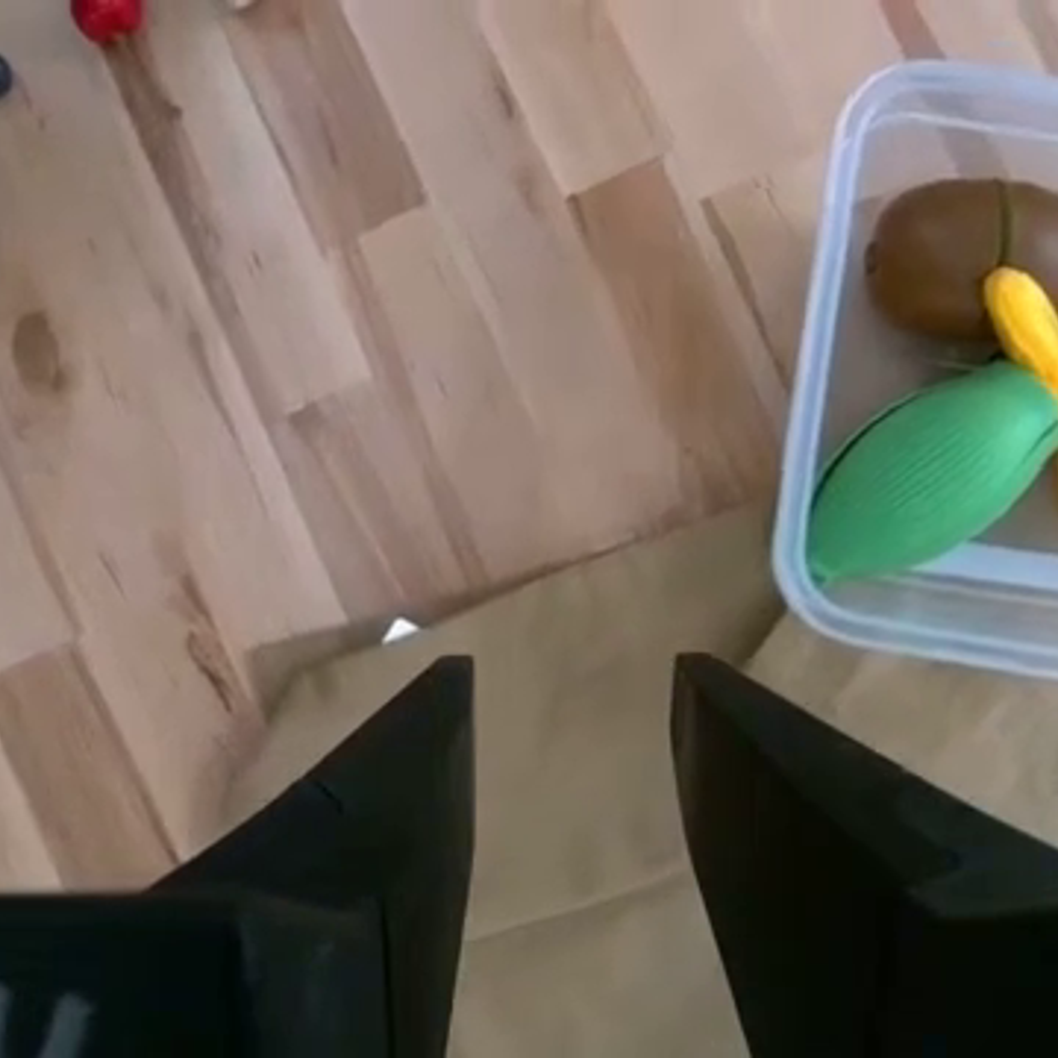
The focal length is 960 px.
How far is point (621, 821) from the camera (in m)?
0.333
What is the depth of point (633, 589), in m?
0.335
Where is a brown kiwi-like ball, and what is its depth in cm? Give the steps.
Pixel: (962, 224)
Endpoints: (975, 180), (975, 339)
Size in pixels = 339 - 180 = 159 px
Real size ~ 4.9 cm
Depth = focal length * real size / size in pixels = 960 * 4.9 / 159 = 29.6 cm
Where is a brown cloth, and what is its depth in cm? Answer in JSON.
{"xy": [589, 980], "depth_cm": 33.3}
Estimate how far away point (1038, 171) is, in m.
0.343
